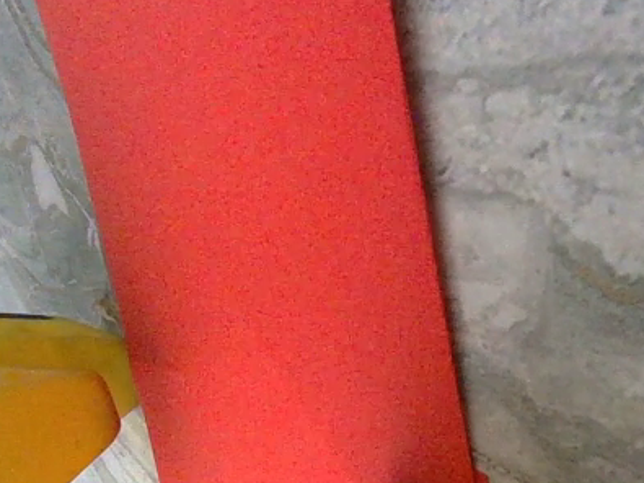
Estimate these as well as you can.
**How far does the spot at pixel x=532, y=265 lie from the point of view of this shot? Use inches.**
about 2.4 inches

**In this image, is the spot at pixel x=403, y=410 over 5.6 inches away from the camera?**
no

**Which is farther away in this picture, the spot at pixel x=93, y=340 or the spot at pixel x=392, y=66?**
the spot at pixel x=93, y=340

